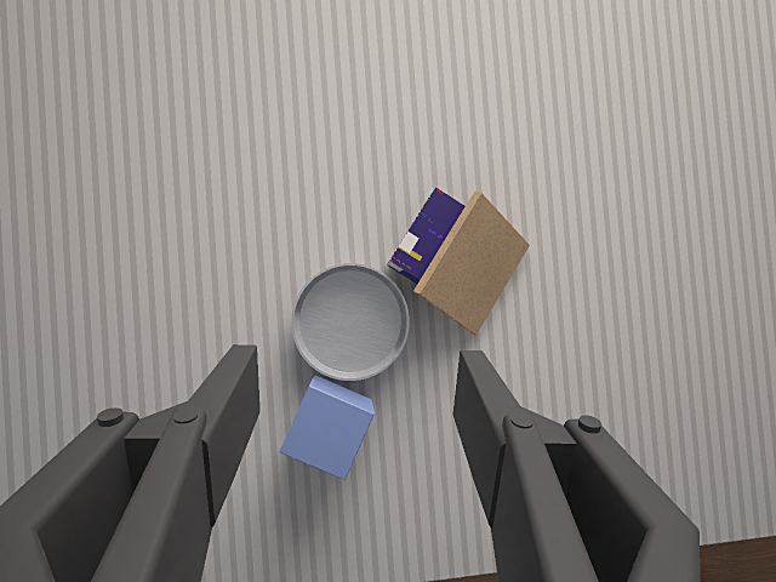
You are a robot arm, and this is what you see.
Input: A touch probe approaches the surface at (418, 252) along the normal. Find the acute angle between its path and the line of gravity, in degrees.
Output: 0°
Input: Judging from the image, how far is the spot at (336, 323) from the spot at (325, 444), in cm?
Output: 11.2 cm
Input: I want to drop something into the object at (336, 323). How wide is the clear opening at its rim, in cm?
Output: 10.4 cm
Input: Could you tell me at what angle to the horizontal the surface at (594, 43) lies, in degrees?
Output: 0°
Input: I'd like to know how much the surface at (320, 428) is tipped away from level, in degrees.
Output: 0°
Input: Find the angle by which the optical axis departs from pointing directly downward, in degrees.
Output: 5°
